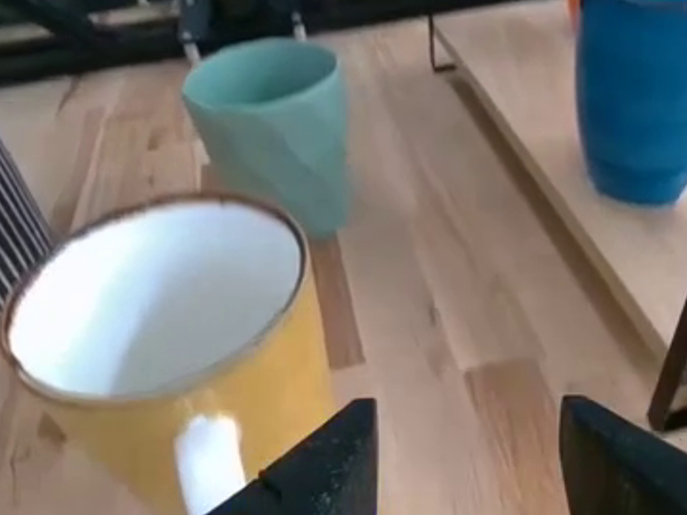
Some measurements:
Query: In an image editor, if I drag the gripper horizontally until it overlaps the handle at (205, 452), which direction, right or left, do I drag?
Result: left
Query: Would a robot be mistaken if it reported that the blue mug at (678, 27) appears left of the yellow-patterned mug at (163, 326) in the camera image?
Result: yes
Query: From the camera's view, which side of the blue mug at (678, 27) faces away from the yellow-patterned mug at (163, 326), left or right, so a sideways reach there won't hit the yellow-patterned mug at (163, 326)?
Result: right
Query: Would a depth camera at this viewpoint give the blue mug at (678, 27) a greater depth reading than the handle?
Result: yes
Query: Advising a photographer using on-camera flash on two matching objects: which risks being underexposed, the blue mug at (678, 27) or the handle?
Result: the blue mug
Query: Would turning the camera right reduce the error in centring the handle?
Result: no
